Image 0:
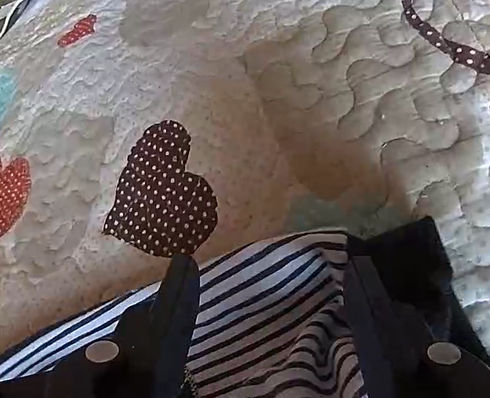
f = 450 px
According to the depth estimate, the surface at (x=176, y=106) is 7.4 inches from the camera.
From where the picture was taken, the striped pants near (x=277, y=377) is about 4.6 inches away.
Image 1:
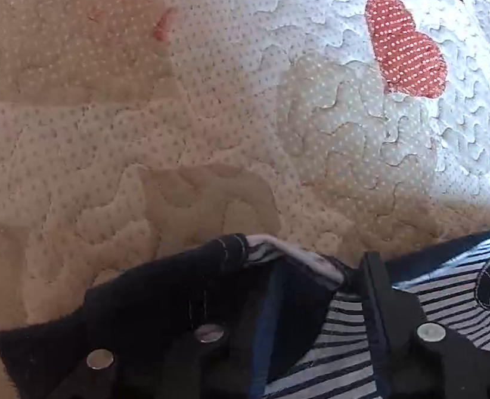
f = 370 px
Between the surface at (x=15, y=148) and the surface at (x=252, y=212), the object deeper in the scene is the surface at (x=252, y=212).
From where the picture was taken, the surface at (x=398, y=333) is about 3.0 inches away.
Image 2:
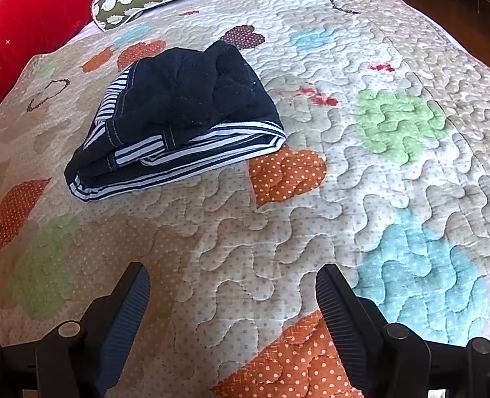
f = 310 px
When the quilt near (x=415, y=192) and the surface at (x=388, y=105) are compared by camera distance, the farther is the surface at (x=388, y=105).
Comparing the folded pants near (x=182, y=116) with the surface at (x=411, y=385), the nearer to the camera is the surface at (x=411, y=385).
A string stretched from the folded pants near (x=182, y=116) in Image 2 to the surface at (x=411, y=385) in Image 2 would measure 9.1 inches.
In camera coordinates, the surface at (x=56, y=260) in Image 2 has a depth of 9.3 inches.
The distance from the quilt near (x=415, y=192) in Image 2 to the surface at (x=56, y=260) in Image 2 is 11.5 inches.
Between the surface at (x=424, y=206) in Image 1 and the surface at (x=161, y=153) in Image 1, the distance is 6.2 inches.
